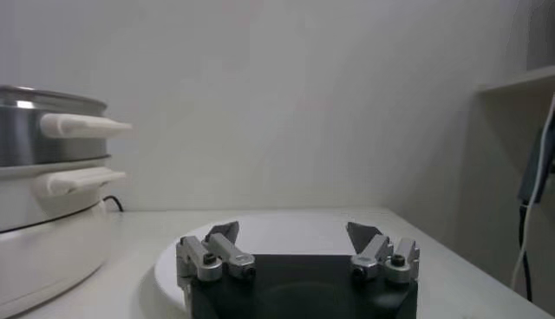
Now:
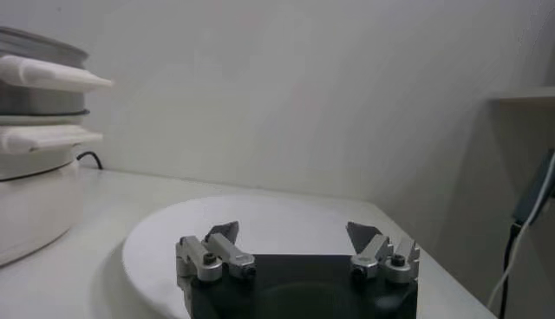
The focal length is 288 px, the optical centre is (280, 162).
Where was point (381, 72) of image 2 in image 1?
[370, 83]
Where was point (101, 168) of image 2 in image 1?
[122, 211]
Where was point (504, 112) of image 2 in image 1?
[494, 102]
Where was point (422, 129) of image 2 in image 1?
[418, 130]
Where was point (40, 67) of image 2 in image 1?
[72, 119]
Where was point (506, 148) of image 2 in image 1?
[504, 135]
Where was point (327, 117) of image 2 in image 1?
[326, 132]
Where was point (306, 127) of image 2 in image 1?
[308, 144]
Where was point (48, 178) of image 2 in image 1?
[83, 216]
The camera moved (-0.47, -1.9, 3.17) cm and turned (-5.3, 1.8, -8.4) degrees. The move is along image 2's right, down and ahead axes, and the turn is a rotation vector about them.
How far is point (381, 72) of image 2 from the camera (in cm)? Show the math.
Match in image 1: (370, 83)
Lens distortion: small
Corrected for the turn = (370, 83) rotated by (5.3, -1.8, 8.4) degrees = (375, 68)
Parallax in x = 375 - 381 = -6 px, too small to triangulate
Depth by eye: about 63.2 cm
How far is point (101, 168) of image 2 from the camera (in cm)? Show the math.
Match in image 1: (122, 211)
Lens distortion: small
Corrected for the turn = (122, 211) rotated by (5.3, -1.8, 8.4) degrees = (108, 160)
Parallax in y = 160 - 168 = -8 px, too small to triangulate
Depth by eye: about 63.6 cm
